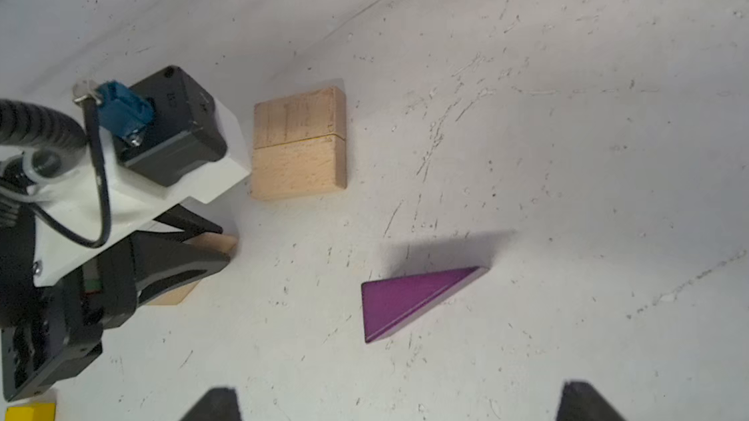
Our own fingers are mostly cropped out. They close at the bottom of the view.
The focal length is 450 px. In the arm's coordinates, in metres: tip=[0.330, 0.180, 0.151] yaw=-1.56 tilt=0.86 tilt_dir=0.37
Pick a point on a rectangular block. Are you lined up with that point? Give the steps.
Rectangular block: pixel (305, 167)
Where the gripper would land if lowered straight down: (503, 361)
Gap right in the image: about -0.108 m
Gap up in the image: about 0.097 m
Image right, in the arm's axes = (cos(yaw), sin(yaw)) = (cos(-1.56), sin(-1.56)) = (0.011, -1.000)
Image up, in the arm's axes = (-sin(yaw), cos(yaw)) = (1.000, 0.011)
Move = gap right * image right + gap up * image up = -0.108 * (0.011, -1.000) + 0.097 * (1.000, 0.011) = (0.096, 0.109) m
New position = tip + move = (0.330, 0.180) + (0.096, 0.109) = (0.426, 0.289) m
Distance to move = sqrt(0.096^2 + 0.109^2) = 0.145 m
Lined up (within 0.02 m)? 0.145 >= 0.02, so no
